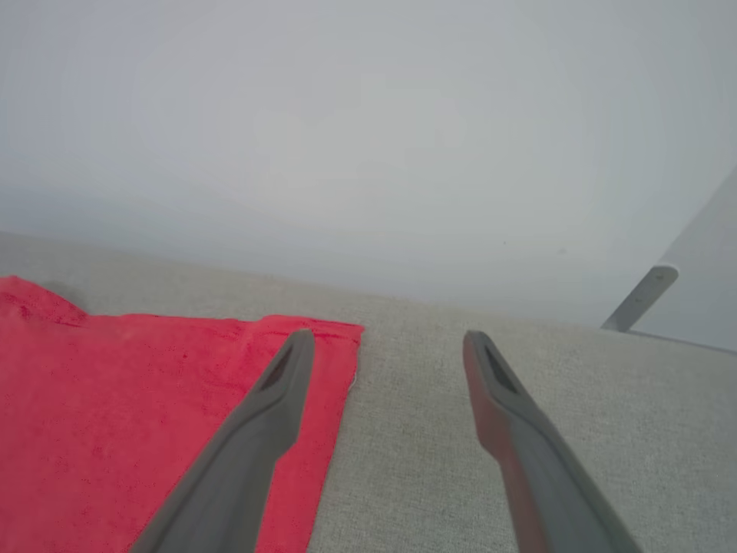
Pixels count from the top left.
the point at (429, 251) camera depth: 19 in
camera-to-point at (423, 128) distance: 14 in
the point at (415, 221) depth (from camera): 18 in
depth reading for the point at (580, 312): 19 in
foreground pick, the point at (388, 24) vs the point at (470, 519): the point at (470, 519)
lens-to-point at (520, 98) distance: 13 in
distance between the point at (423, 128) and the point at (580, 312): 13 in
